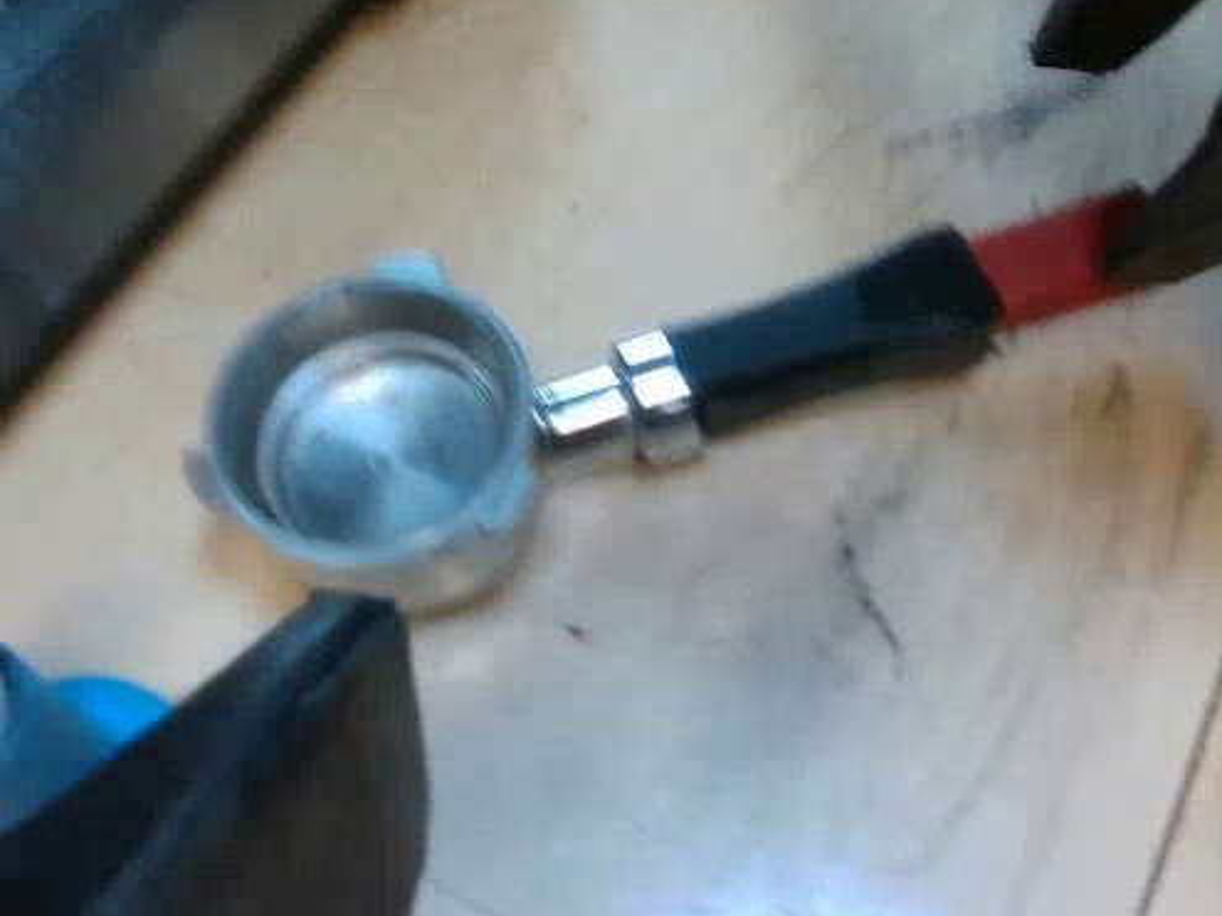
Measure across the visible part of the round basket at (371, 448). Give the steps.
Real span ≈ 5.8 cm
Edges: (294, 562), (488, 307)
Span in pixels = √((488 − 294)² + (562 − 307)²) = 320 px
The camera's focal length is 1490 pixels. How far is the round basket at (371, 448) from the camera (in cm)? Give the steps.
Depth = focal length × real span ÷ span in pixels = 1490 × 5.8 ÷ 320 = 27.0 cm
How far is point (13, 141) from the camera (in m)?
0.283
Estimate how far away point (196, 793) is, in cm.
8.4
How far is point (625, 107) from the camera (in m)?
0.370
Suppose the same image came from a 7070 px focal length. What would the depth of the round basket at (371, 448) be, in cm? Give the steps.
Depth = focal length × real span ÷ span in pixels = 7070 × 5.8 ÷ 320 = 128.1 cm
